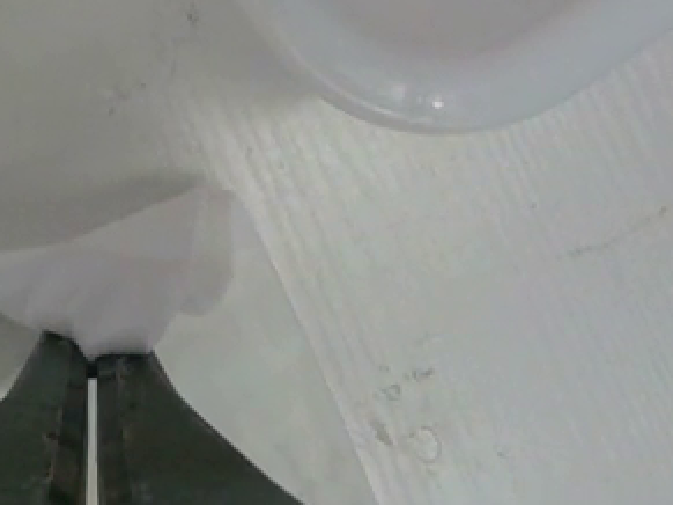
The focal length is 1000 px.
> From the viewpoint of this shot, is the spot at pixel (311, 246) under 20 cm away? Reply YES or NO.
NO
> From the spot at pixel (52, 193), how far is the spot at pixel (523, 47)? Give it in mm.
138 mm
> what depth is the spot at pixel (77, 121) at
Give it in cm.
26.5 cm
